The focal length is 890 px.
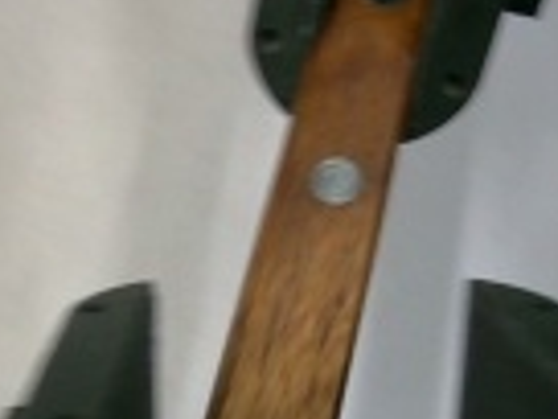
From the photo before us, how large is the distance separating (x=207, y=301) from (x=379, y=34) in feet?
0.220

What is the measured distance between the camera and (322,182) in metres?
0.112

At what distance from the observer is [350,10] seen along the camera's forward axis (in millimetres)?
119

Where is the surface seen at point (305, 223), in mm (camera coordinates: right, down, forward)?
(3, 2, 110)

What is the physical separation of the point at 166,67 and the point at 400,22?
0.069 meters

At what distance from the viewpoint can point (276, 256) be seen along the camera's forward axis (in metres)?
0.108

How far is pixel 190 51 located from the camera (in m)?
0.178

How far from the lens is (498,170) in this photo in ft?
0.562

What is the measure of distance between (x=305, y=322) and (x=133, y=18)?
9.6 cm

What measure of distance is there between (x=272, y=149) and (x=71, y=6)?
5.0 centimetres

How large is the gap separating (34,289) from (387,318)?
6.7 cm

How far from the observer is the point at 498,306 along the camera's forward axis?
9.3 centimetres

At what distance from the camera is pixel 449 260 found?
167 mm

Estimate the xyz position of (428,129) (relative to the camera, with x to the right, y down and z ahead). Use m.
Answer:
(0.020, -0.011, 0.123)

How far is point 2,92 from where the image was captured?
177mm

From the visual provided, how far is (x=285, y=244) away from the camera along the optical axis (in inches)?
4.27

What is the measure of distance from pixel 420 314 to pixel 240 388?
7.0 cm

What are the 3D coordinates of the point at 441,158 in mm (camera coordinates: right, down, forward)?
(30, -9, 172)
